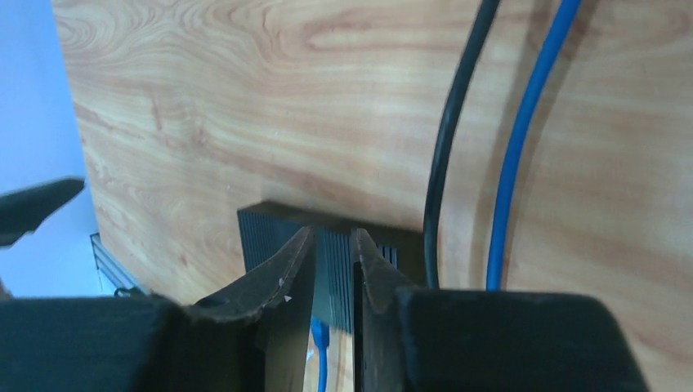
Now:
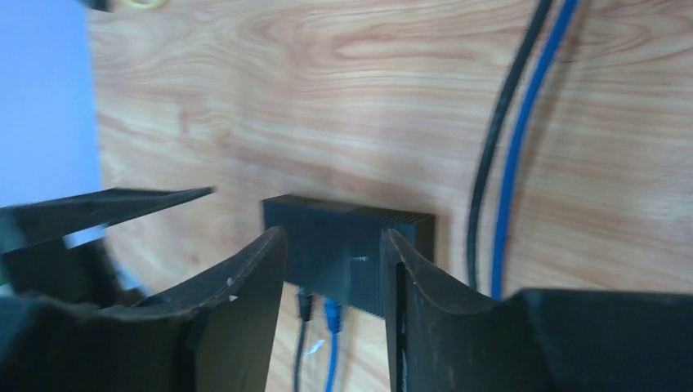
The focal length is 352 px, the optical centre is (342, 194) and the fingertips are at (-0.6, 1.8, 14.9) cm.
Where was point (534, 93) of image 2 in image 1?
[537, 94]
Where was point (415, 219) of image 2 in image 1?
[402, 236]
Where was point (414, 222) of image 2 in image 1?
[401, 240]
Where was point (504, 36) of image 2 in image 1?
[502, 24]
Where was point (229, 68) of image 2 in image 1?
[196, 59]
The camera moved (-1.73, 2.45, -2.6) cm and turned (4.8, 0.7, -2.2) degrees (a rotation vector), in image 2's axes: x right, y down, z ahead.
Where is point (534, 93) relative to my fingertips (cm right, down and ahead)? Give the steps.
Match in image 1: (537, 94)
Lens distortion: small
Without the rotation = (537, 94) rotated by (-4.8, -0.7, 2.2) degrees = (531, 133)
Disparity in y = 133 − 93 = 40 px
Pixels from centre = 133 − 194 = -61 px
Depth = (focal length × move down − pixels from centre × move ahead) ÷ disparity = (352 × 2.45 − (-61) × (-2.6)) ÷ 40 = (862.4 − 158.6) ÷ 40 = 703.8 ÷ 40 = 17.6 cm
Right of the camera = (x − centre x) × depth ÷ focal length = (534 − 342) × 17.6 ÷ 352 = 9.6 cm
Down from the camera = (y − centre y) × depth ÷ focal length = (93 − 194) × 17.6 ÷ 352 = -5.1 cm
Offset = (right, down, depth) − fingertips = (9.6, -5.1, 17.6) − (-0.6, 1.8, 14.9) = (10.2, -6.9, 2.7) cm
Between the fingers? no
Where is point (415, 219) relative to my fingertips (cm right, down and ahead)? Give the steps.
Match in image 1: (402, 236)
Lens distortion: small
Without the rotation = (402, 236) rotated by (-4.8, -0.7, 2.2) degrees = (396, 268)
Disparity in y = 268 − 219 = 49 px
Pixels from centre = 268 − 194 = 74 px
Depth = (focal length × move down − pixels from centre × move ahead) ÷ disparity = (352 × 2.45 − 74 × (-2.6)) ÷ 49 = (862.4 − (-192.4)) ÷ 49 = 1054.8 ÷ 49 = 21.5 cm
Right of the camera = (x − centre x) × depth ÷ focal length = (415 − 342) × 21.5 ÷ 352 = 4.5 cm
Down from the camera = (y − centre y) × depth ÷ focal length = (219 − 194) × 21.5 ÷ 352 = 1.5 cm
Offset = (right, down, depth) − fingertips = (4.5, 1.5, 21.5) − (-0.6, 1.8, 14.9) = (5.1, -0.3, 6.6) cm
Between the fingers? no
